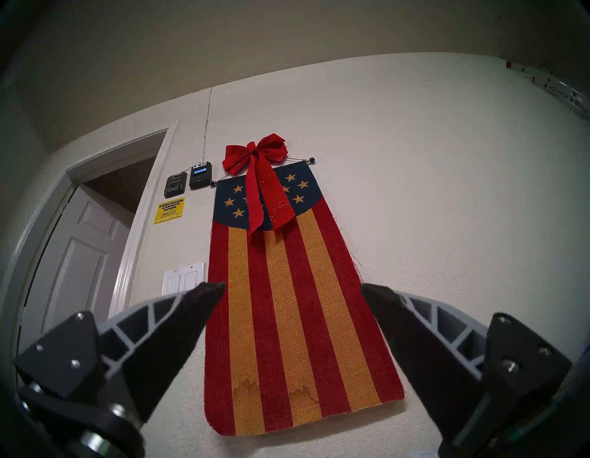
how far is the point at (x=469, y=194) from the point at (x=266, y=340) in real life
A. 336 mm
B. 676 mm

B

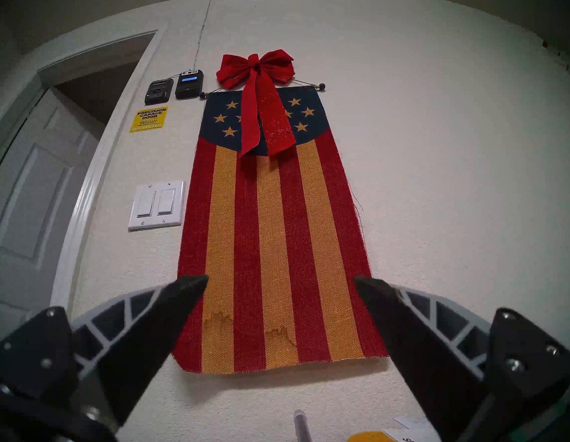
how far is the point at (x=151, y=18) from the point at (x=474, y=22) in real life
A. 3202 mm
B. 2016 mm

B

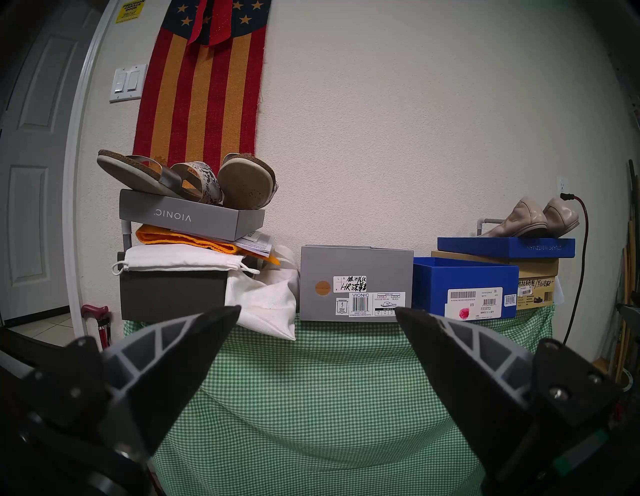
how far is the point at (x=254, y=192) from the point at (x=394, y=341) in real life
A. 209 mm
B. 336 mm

B

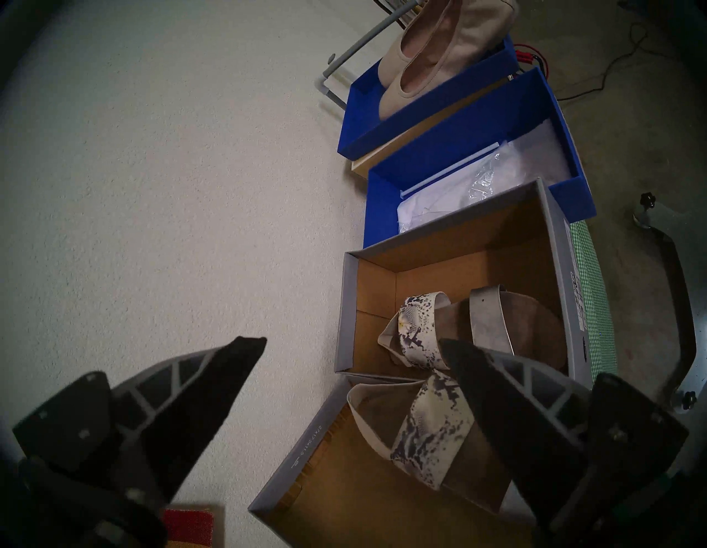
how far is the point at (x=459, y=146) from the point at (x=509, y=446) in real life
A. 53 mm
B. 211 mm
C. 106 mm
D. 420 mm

D

